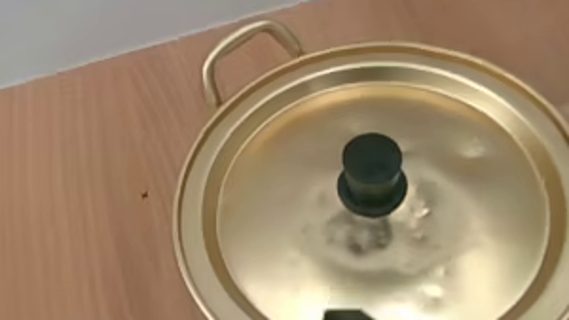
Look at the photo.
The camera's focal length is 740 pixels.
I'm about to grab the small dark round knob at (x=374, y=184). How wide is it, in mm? 24 millimeters
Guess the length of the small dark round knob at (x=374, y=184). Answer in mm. 34 millimeters
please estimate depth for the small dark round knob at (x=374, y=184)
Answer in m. 0.281 meters
